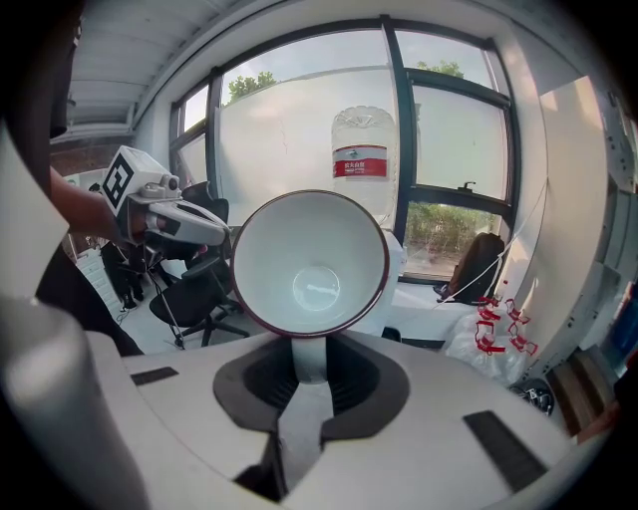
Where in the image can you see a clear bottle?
[360,149]

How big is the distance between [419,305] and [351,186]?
85.9cm

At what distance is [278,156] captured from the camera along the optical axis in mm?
1102

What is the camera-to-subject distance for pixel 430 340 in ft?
2.86

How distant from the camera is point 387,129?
0.39m

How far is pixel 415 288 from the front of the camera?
1001 mm

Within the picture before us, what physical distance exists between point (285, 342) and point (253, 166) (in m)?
1.51

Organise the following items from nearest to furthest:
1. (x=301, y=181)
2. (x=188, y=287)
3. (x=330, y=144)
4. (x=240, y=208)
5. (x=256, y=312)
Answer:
(x=256, y=312) < (x=188, y=287) < (x=330, y=144) < (x=301, y=181) < (x=240, y=208)

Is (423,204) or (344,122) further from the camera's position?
(423,204)

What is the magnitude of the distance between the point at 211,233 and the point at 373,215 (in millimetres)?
490

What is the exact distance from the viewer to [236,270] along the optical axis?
8.1 cm

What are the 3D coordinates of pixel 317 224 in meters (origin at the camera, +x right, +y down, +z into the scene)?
(0.000, -0.020, 0.101)

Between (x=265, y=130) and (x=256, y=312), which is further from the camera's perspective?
(x=265, y=130)

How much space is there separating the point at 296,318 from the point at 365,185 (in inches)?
19.53

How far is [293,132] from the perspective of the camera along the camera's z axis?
99.7 cm

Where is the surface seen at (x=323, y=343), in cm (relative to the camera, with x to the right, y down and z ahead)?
(0.3, 5.4, 8.4)

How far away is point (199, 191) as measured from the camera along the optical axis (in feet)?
2.76

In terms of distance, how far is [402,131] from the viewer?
705 millimetres

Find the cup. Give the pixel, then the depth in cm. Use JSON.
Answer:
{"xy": [311, 264], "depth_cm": 10.5}
